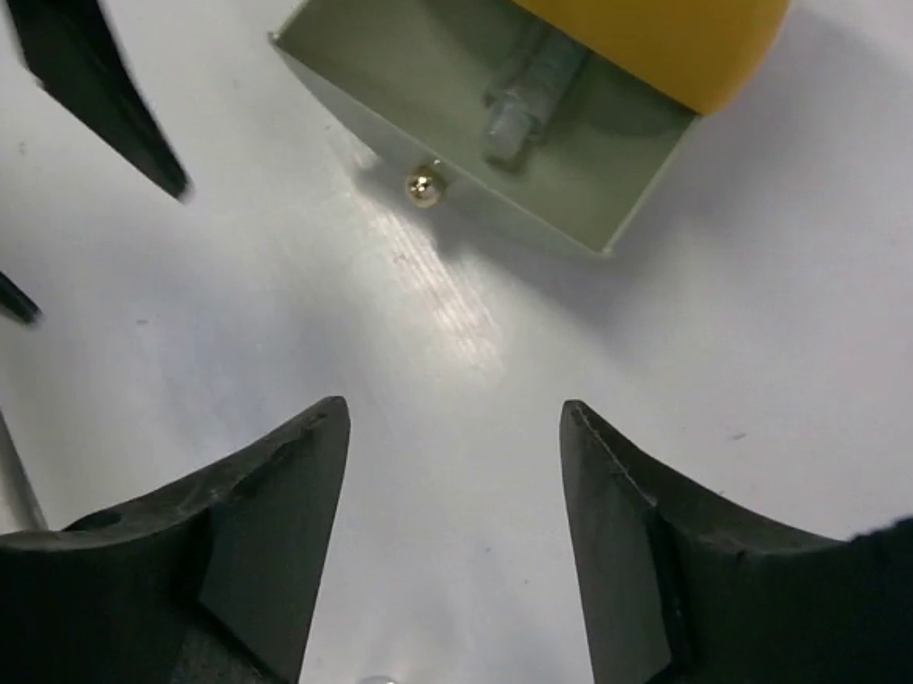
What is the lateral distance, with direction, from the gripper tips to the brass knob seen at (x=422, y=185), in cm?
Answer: Estimate: 2.5 centimeters to the left.
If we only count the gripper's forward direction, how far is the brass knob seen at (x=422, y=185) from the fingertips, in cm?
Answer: Roughly 20.1 centimeters.
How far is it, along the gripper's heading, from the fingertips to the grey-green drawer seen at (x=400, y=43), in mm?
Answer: Roughly 296 millimeters ahead of the tips.
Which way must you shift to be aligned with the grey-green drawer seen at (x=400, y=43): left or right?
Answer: It's left for the grey-green drawer seen at (x=400, y=43).
